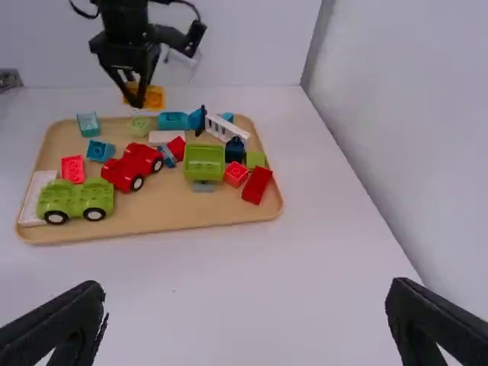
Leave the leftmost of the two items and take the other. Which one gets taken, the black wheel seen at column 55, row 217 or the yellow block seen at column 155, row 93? The yellow block.
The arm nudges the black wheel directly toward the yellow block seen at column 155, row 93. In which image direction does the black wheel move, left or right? Right.
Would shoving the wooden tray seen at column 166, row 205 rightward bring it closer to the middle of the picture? Yes.
